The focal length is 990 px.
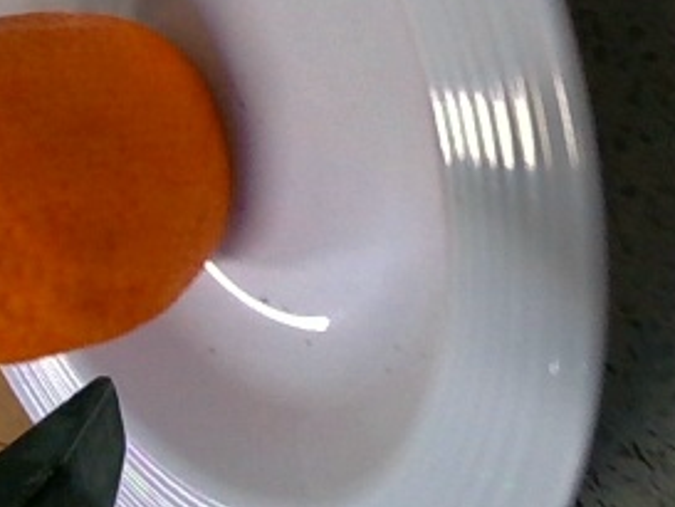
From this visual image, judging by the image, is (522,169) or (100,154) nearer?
(522,169)

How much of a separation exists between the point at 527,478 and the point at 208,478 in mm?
103

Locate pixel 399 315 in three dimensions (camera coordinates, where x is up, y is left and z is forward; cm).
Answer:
(-1.1, -1.2, 18.6)

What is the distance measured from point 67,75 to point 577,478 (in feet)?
0.380

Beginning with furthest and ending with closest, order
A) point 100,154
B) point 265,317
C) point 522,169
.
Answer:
point 265,317 → point 100,154 → point 522,169

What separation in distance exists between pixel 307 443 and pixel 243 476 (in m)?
0.020

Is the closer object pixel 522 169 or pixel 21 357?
pixel 522 169

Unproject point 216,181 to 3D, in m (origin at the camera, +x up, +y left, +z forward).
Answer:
(0.015, 0.024, 0.202)

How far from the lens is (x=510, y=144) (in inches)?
4.73

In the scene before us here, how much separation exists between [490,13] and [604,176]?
0.150 feet

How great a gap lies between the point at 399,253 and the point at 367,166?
0.017m

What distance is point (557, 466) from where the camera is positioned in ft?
0.430

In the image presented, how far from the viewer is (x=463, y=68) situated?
0.403ft

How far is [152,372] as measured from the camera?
242 mm

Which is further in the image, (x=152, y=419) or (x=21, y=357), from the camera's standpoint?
(x=152, y=419)

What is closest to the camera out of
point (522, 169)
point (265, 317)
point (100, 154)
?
point (522, 169)

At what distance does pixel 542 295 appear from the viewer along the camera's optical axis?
124 millimetres

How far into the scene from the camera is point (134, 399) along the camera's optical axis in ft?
0.795

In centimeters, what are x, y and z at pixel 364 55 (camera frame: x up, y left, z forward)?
(3.4, -0.5, 16.9)

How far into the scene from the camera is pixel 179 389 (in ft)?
0.773

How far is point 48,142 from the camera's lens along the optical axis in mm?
177

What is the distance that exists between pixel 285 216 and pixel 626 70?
0.086 m

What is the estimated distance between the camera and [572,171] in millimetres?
114
